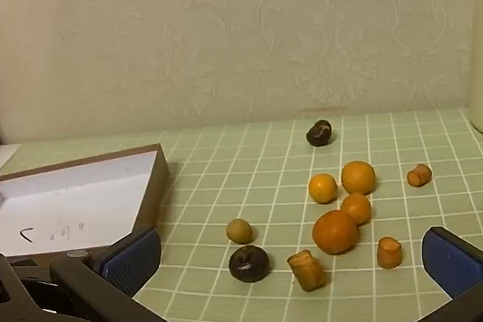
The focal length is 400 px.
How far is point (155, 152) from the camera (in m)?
0.548
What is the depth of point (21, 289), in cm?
6.4
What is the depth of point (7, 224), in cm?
48.3
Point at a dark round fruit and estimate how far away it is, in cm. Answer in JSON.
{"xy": [250, 262], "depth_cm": 35.8}
